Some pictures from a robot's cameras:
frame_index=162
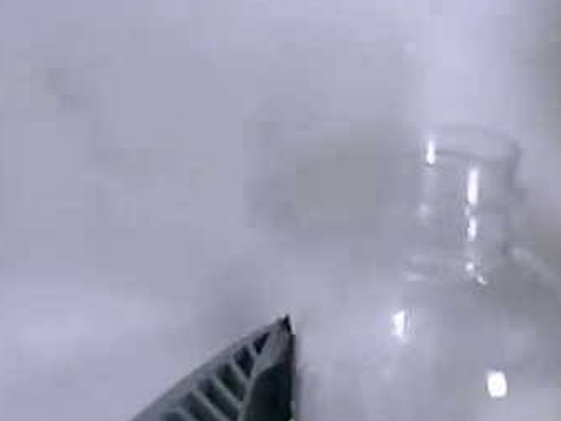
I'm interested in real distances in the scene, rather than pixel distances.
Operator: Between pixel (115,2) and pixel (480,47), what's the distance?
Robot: 5 centimetres
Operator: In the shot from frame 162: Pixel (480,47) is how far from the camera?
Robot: 11 centimetres
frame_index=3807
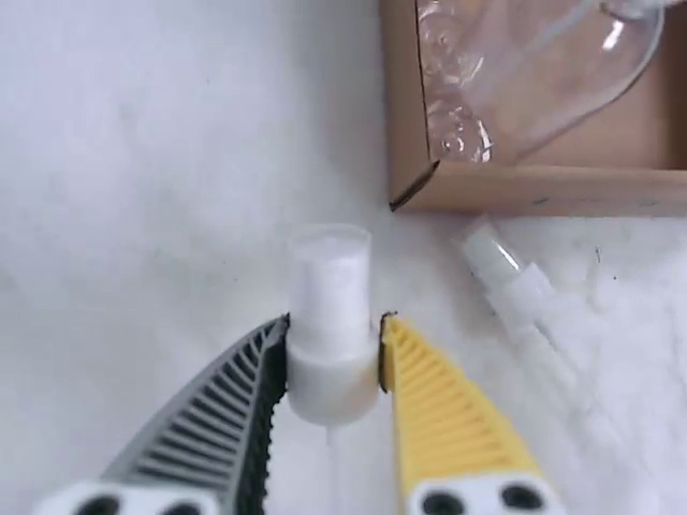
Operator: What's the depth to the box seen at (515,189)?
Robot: 18 centimetres
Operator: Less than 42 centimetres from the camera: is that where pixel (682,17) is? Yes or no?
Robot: yes
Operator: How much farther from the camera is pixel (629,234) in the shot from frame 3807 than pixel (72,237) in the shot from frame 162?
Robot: 11 centimetres
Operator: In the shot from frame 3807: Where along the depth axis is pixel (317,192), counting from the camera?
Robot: 21 centimetres
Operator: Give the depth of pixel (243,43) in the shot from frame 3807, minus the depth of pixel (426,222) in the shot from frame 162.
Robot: 10 centimetres
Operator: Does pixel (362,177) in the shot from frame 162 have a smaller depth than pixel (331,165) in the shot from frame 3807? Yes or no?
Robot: yes
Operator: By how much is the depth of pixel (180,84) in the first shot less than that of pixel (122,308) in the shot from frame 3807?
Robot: 7 centimetres
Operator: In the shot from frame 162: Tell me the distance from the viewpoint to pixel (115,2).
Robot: 11 centimetres
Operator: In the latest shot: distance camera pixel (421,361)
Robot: 12 centimetres
